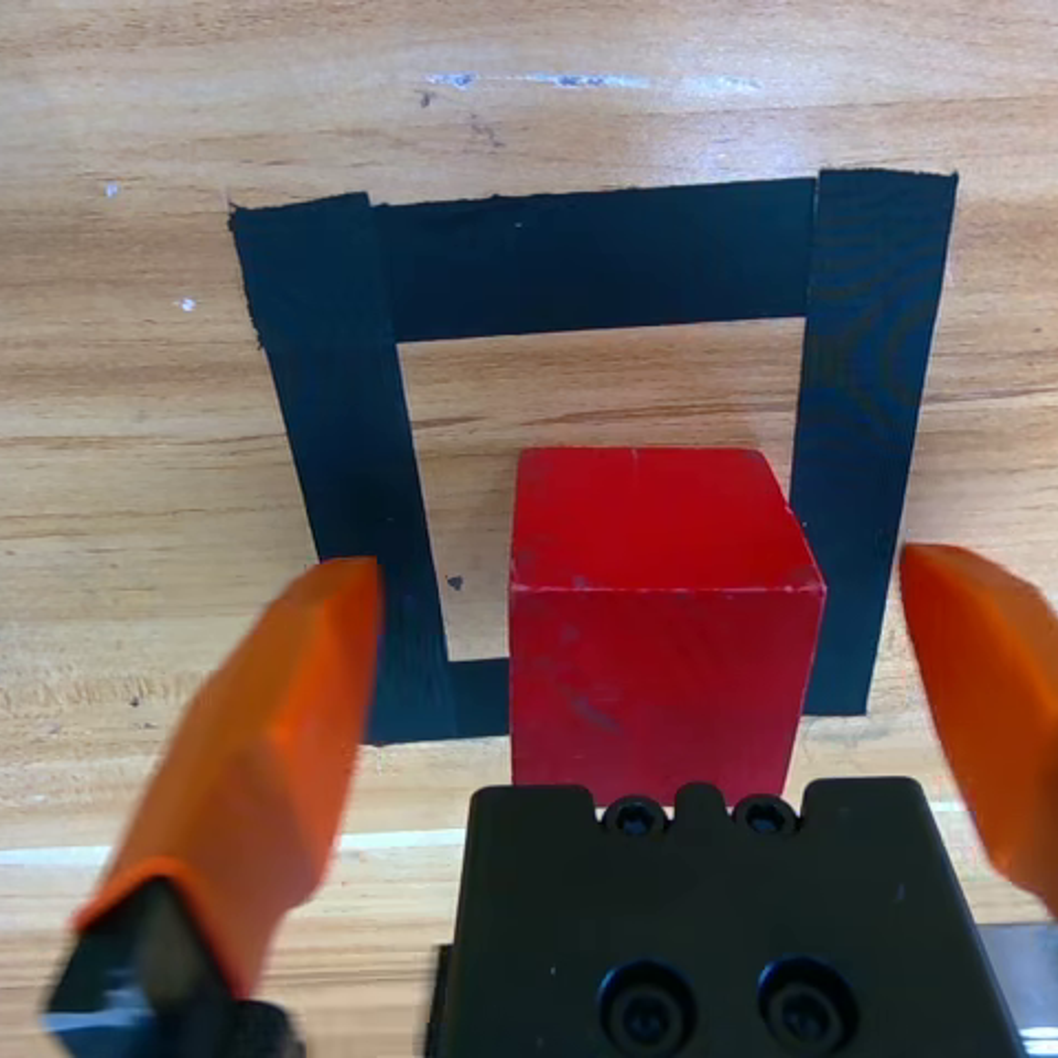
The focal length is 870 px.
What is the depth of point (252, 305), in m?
0.128
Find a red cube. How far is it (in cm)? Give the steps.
Location: (664, 574)
Opposite edges: (510, 625), (818, 625)
Size in the image = 818 - 510 = 308 px
True size ~ 3.8 cm
Depth = focal length * true size / size in the image = 870 * 3.8 / 308 = 10.7 cm
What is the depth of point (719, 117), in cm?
11.7
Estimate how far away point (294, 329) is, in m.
0.130
